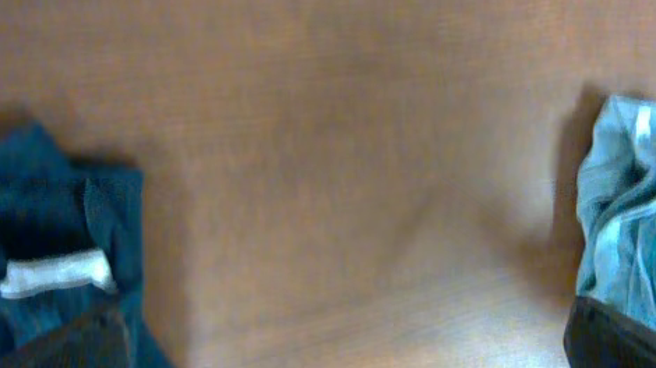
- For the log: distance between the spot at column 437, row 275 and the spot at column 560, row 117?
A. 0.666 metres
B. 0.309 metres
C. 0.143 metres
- C
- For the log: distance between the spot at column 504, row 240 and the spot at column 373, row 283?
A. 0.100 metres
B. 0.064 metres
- A
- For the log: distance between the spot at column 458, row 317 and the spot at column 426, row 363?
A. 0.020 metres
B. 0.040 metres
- B
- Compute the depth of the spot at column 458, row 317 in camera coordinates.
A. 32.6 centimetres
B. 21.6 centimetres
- A
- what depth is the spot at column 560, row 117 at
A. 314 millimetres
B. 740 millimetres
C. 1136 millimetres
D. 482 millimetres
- A
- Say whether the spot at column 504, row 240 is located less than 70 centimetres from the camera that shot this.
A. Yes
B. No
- A
